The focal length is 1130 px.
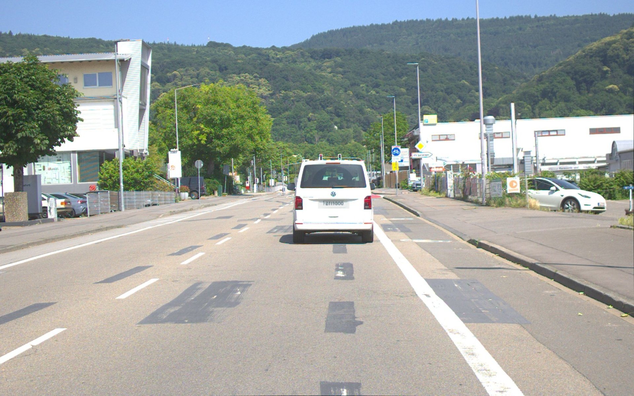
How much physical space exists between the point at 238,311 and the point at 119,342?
2535 millimetres

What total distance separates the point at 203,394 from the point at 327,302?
640cm

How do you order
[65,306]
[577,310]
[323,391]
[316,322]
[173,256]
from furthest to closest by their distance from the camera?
[173,256]
[65,306]
[577,310]
[316,322]
[323,391]

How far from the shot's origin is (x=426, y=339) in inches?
422

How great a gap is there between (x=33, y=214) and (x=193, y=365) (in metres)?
35.8

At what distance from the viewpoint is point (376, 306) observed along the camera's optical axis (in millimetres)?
13690

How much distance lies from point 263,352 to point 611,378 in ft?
9.94

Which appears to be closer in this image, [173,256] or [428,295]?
[428,295]

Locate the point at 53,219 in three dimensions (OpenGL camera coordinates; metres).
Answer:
(-10.48, -1.04, -45.45)

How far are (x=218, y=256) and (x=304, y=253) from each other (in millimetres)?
1754

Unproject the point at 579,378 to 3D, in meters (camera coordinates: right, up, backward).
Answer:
(2.01, -1.39, -8.61)

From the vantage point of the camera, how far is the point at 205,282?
17.2 m

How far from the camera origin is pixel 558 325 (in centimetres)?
1182

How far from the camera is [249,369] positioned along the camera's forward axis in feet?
29.9

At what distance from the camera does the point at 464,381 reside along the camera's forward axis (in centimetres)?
844

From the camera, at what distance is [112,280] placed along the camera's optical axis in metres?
18.4

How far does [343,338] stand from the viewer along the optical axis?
10739 mm

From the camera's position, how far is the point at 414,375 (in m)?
8.73

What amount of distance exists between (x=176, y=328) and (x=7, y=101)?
113ft

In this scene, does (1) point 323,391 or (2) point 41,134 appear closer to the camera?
(1) point 323,391

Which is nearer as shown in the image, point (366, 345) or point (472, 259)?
point (366, 345)

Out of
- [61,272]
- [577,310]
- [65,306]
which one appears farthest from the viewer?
[61,272]

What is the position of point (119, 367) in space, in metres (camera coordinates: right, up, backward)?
(-1.59, -1.41, -9.24)
